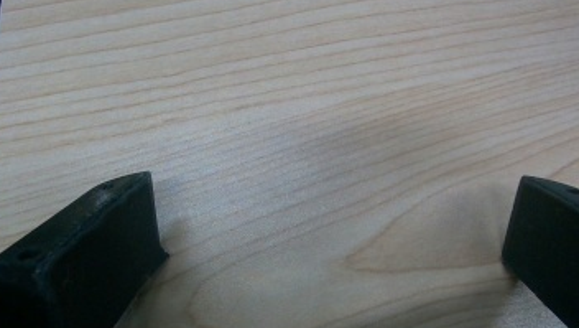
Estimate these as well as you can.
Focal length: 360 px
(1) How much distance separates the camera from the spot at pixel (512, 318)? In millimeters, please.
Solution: 87 millimeters
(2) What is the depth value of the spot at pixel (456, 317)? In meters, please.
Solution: 0.087 meters
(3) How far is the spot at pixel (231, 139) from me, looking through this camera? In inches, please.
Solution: 4.3 inches
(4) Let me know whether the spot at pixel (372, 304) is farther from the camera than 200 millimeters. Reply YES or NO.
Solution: NO
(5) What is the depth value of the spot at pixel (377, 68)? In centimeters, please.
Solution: 12.4 centimeters
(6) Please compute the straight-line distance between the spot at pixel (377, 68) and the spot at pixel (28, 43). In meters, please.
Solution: 0.126 meters
